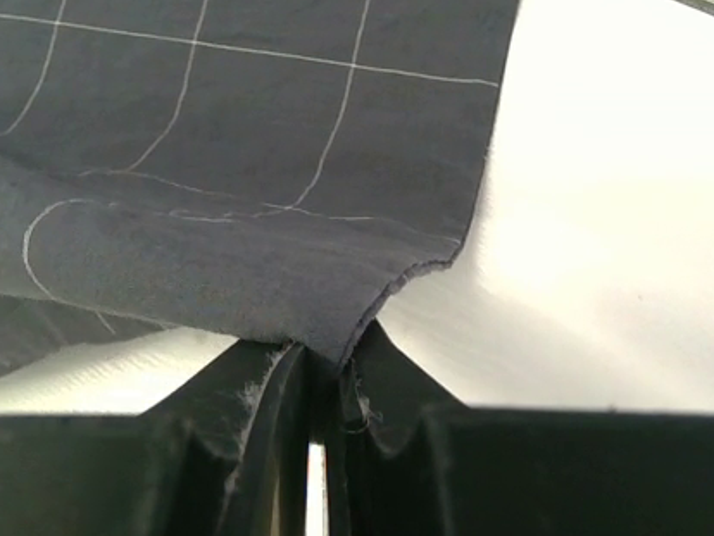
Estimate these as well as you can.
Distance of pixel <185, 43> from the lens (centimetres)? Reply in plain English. From the viewpoint of this photo, pixel <185, 43> is 36.1 cm away.
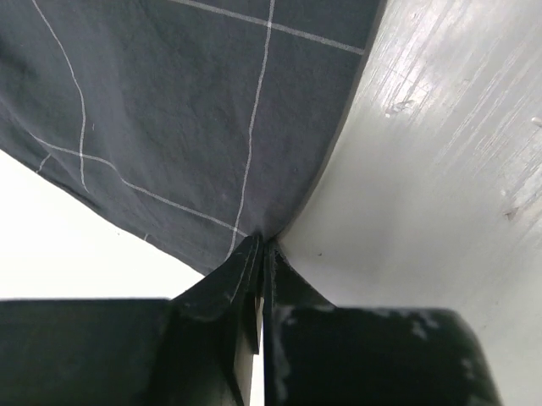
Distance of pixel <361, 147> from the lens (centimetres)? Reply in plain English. From the viewpoint of this photo, pixel <361, 147> is 11.6 cm away.
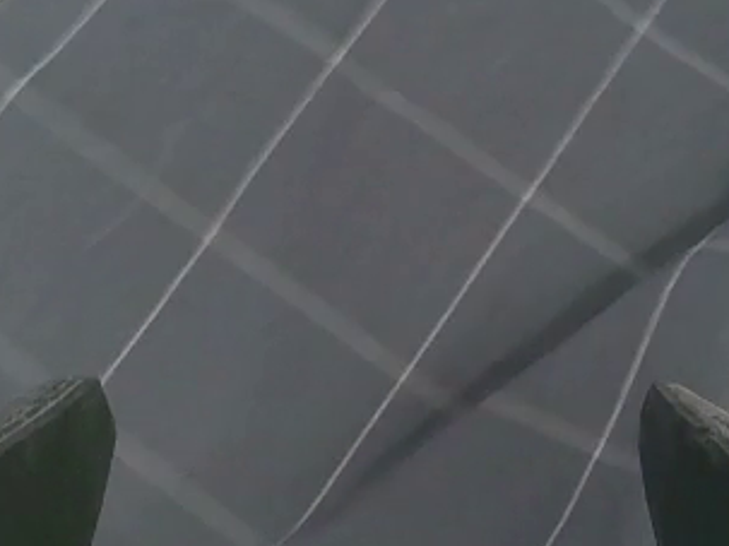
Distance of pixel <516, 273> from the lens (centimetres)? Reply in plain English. From the viewpoint of this photo, pixel <516, 273> is 37.4 cm away.
